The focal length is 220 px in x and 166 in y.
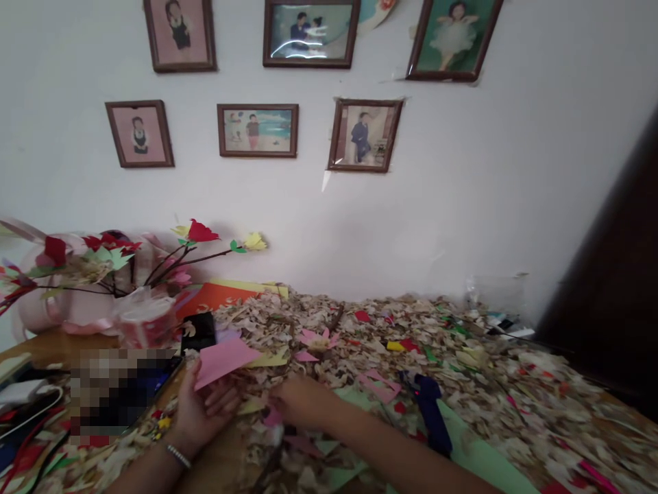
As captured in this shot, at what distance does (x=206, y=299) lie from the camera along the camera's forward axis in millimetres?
609

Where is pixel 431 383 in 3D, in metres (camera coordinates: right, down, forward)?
(0.149, 0.272, 0.355)

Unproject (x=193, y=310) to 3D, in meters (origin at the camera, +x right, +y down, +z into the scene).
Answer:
(-0.384, 0.239, 0.565)

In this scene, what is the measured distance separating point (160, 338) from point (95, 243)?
290 mm

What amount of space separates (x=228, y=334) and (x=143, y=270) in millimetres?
295

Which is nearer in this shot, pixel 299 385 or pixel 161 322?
pixel 299 385

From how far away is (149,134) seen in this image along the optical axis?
49.1 centimetres

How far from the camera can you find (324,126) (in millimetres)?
533

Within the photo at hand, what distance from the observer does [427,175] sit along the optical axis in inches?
24.27

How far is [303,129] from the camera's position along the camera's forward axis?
0.53 meters

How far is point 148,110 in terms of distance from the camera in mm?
470

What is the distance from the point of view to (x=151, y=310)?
0.38m

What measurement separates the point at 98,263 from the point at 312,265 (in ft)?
1.67

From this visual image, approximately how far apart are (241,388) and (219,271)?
416 mm

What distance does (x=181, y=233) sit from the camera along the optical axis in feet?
1.68

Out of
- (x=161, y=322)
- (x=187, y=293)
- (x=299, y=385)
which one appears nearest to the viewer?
(x=299, y=385)

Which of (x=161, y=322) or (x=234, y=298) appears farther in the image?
(x=234, y=298)

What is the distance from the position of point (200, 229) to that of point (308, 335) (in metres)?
0.41

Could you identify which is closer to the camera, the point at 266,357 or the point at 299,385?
the point at 299,385

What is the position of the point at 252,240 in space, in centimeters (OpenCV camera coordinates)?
(-21.4, -2.2, 57.7)

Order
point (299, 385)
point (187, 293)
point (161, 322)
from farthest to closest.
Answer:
point (187, 293), point (161, 322), point (299, 385)

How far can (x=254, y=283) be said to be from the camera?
0.66 metres

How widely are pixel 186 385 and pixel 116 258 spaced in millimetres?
317
